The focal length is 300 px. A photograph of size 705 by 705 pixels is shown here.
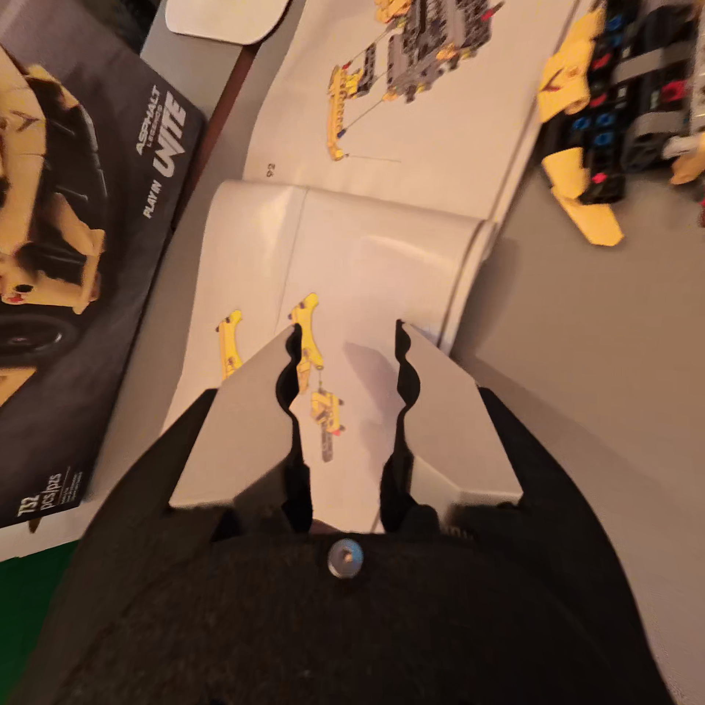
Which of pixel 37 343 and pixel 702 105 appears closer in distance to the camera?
pixel 702 105

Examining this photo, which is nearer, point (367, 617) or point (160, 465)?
point (367, 617)

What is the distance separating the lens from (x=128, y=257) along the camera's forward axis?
24.6cm

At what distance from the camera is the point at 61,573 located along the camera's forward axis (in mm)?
239

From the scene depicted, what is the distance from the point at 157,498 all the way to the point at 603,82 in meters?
0.210

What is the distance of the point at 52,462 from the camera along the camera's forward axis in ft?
0.832

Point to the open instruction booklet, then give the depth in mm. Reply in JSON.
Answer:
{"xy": [362, 248], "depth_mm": 161}

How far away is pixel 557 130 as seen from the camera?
132 mm

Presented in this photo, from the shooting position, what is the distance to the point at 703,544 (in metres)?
0.116

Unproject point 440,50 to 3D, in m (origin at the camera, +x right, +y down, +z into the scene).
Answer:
(0.051, -0.175, 0.172)

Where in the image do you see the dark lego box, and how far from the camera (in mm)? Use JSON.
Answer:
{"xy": [76, 191], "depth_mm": 206}

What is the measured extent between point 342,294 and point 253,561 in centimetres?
14.1

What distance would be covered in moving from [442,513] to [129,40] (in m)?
2.405

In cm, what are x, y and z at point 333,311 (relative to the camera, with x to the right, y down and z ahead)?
(-1.1, -2.4, 17.6)

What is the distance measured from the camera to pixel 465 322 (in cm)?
15.9

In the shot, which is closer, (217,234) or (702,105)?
(702,105)

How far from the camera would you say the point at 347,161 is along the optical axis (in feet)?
0.621

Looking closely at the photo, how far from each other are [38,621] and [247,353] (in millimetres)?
238

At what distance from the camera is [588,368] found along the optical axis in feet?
0.444
